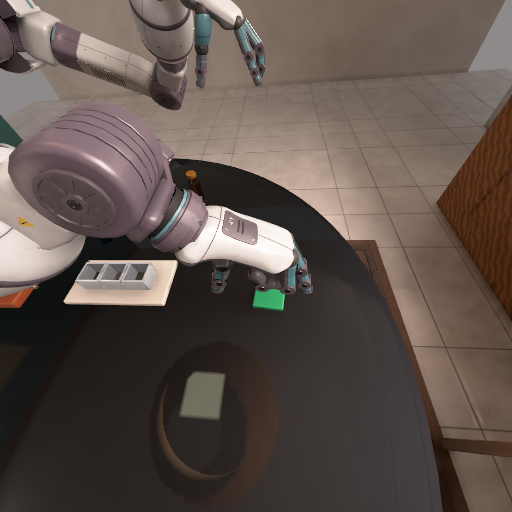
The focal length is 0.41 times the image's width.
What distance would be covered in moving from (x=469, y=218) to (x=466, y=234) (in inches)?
3.70

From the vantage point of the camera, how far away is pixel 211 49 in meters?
3.032

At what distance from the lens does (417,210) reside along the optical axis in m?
1.584

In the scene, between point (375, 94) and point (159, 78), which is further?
point (375, 94)

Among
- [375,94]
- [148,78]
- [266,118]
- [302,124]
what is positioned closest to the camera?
[148,78]

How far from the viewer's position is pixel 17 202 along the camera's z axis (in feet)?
0.540

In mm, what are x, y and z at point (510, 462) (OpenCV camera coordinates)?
(902, 732, 805)

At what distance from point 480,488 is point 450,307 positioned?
2.267ft

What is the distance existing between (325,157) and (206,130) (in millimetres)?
1408

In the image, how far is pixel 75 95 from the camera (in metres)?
3.555

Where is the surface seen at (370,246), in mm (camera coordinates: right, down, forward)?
(703, -58, 1395)

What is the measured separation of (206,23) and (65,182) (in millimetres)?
535

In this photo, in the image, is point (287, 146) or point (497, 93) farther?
point (497, 93)

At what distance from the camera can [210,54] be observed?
3074mm

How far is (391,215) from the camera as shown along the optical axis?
1574 millimetres

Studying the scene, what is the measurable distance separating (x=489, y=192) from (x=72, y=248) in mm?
1753

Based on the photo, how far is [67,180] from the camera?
0.473 feet

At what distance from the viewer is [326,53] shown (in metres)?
3.002

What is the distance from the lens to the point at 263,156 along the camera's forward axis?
2.161 meters

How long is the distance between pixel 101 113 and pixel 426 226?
181.1cm

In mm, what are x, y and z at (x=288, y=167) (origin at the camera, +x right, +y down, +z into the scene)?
(289, -787, 2019)

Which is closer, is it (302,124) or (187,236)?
(187,236)

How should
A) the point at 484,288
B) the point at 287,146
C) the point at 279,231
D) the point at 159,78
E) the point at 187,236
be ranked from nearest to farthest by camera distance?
the point at 187,236 → the point at 279,231 → the point at 159,78 → the point at 484,288 → the point at 287,146
